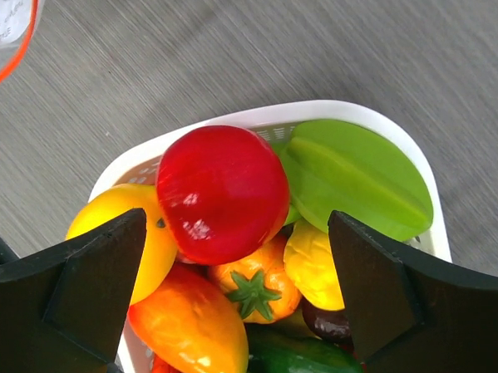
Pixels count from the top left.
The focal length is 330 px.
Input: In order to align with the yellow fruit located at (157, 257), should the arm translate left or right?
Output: Left.
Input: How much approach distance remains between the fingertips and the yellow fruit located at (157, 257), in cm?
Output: 0.6 cm.
